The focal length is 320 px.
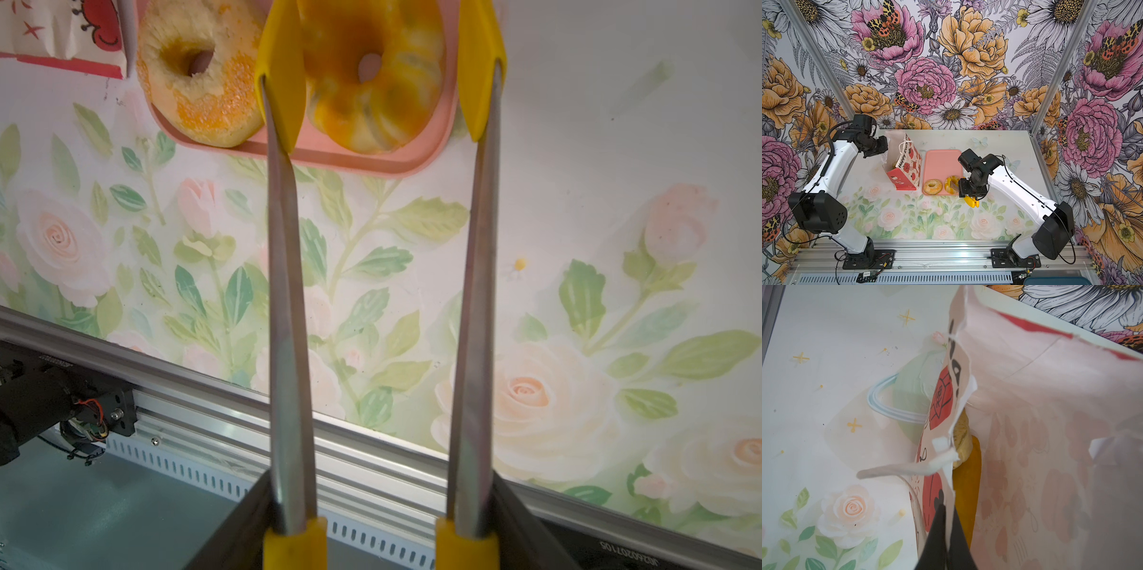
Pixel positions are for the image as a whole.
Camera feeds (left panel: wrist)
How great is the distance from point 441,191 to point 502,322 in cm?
9.7

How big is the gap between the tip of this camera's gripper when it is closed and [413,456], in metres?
0.218

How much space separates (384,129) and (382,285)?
107mm

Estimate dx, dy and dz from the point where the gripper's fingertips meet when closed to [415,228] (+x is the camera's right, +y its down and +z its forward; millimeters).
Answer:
(24, -91, 134)

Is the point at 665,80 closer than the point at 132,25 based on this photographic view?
Yes

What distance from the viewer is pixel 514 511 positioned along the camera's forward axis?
7.2 centimetres

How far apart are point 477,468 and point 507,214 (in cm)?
17.2

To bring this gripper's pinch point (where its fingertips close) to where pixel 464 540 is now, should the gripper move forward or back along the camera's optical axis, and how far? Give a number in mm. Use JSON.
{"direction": "back", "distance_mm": 23}

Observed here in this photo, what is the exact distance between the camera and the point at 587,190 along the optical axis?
19.7 centimetres

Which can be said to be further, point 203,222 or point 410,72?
point 203,222

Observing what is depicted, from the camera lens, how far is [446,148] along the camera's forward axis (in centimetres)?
20.8

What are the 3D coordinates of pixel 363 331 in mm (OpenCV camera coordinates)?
(-14, 36, 261)

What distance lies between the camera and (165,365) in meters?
0.329

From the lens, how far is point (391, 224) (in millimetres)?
230

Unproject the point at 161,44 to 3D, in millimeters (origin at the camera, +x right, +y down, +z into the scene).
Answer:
(-130, -133, 195)

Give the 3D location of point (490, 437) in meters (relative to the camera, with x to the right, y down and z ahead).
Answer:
(0.026, 0.034, 0.074)

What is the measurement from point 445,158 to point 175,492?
463 mm

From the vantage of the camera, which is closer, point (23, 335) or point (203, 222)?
point (203, 222)

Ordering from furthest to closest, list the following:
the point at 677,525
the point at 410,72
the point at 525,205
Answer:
the point at 677,525 > the point at 525,205 > the point at 410,72

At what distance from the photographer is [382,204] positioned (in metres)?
0.227

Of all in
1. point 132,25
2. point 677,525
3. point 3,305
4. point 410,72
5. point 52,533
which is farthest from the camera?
point 52,533

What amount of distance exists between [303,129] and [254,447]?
11.66 inches

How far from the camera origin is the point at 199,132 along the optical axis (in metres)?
0.208

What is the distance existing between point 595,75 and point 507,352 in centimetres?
16.6

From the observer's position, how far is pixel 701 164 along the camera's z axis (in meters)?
0.181

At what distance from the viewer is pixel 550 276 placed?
0.215m

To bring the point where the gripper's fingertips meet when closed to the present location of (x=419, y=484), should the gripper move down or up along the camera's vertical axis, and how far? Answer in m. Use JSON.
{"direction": "down", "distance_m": 0.122}
